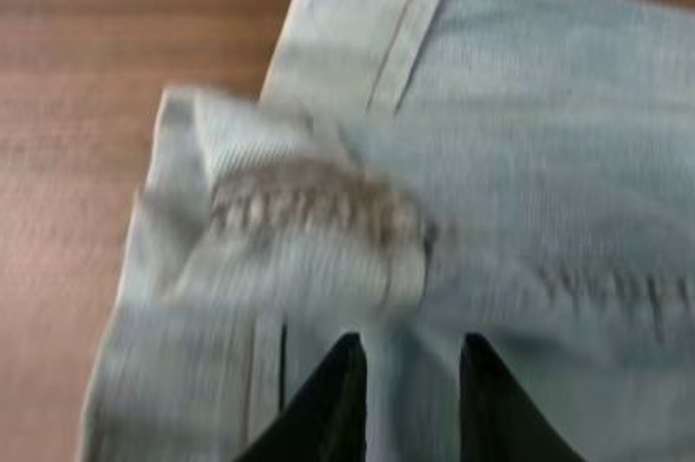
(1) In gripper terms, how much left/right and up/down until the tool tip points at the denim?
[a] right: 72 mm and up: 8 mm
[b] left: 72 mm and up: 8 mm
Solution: a
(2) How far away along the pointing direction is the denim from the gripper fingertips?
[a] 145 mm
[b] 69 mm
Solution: b
